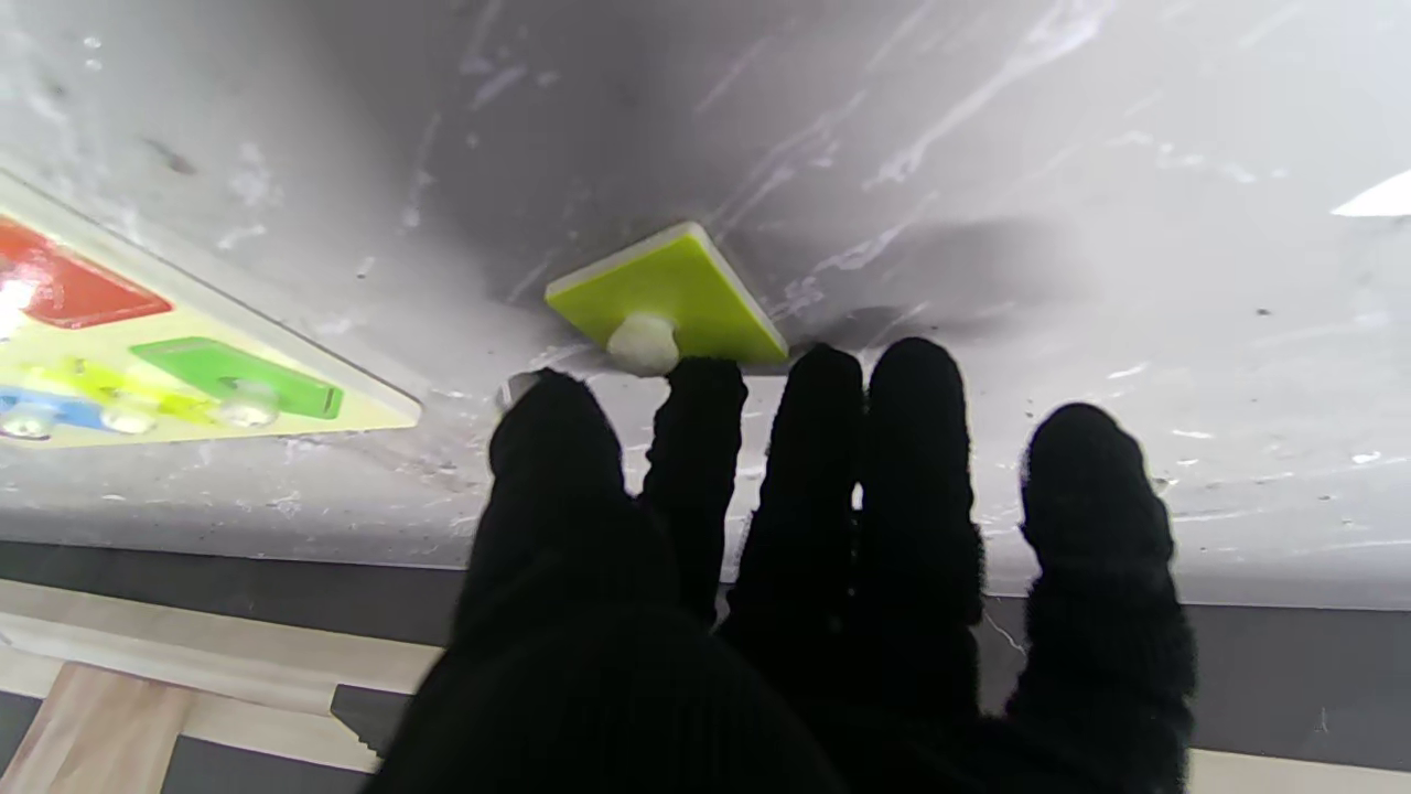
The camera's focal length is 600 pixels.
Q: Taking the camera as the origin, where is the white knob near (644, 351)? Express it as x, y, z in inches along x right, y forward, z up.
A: (-0.5, 4.8, 0.3)
